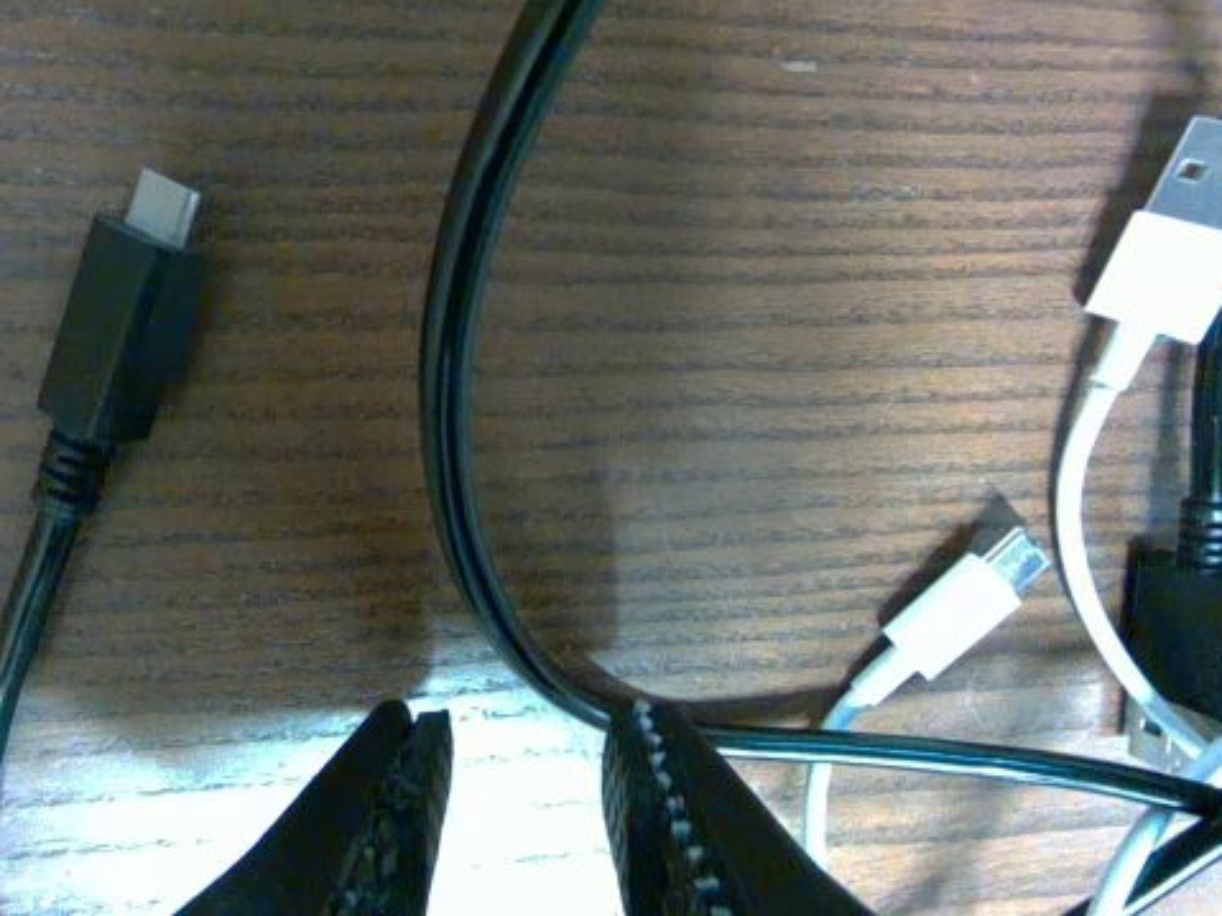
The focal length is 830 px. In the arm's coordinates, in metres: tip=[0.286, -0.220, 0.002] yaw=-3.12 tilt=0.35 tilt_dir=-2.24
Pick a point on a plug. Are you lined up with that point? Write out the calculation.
Plug: pixel (1200, 608)
Spot straight below the gripper: (500, 700)
Offset right in the picture ≈ 0.100 m
Offset up in the picture ≈ 0.009 m
Picture right, in the arm's axes = (cos(yaw), sin(yaw)) = (cos(-3.12), sin(-3.12)) = (-1.000, -0.022)
Picture up, in the arm's axes = (-sin(yaw), cos(yaw)) = (0.022, -1.000)
Move = offset right × picture right + offset up × picture up = 0.100 × (-1.000, -0.022) + 0.009 × (0.022, -1.000) = (-0.100, -0.011) m
Goal = tip + move = (0.286, -0.220) + (-0.100, -0.011) = (0.186, -0.231) m
Distance to move = √((-0.100)² + (-0.011)²) = 0.101 m
Lined up (within 0.02 m)? 0.101 ≥ 0.02, so no
